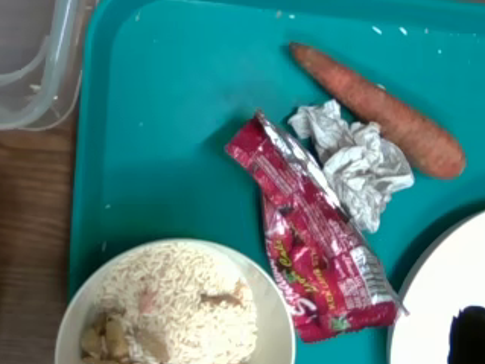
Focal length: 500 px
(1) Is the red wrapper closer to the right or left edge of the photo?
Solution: Right
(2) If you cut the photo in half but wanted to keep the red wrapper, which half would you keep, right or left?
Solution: Right
